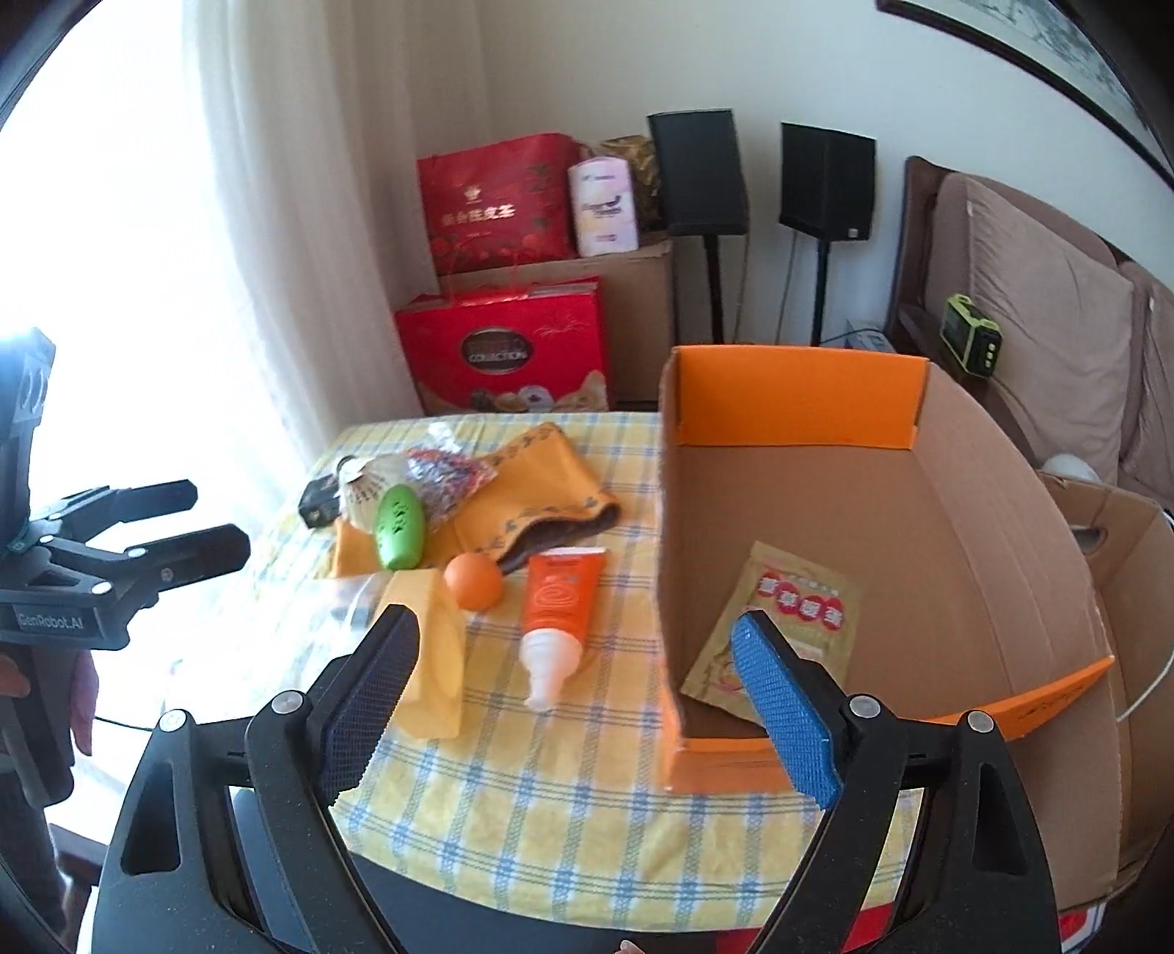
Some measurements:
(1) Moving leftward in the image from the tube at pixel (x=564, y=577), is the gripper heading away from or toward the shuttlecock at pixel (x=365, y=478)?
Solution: toward
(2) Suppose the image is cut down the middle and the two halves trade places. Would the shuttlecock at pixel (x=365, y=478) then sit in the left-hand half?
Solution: no
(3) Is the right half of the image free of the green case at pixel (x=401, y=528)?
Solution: yes
